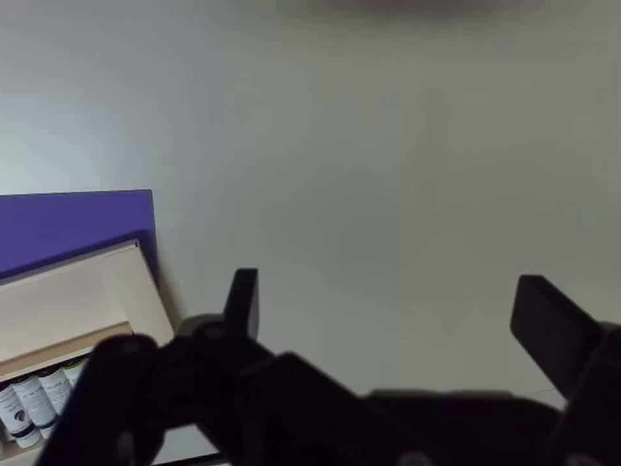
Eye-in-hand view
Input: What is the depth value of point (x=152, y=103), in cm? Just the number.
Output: 42.6
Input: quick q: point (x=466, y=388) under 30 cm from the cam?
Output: no
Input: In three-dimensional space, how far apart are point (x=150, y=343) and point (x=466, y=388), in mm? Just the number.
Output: 624
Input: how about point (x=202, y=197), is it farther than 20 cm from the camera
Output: yes
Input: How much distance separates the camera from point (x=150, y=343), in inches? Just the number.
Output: 4.3
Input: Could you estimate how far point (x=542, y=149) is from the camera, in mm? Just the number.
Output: 553
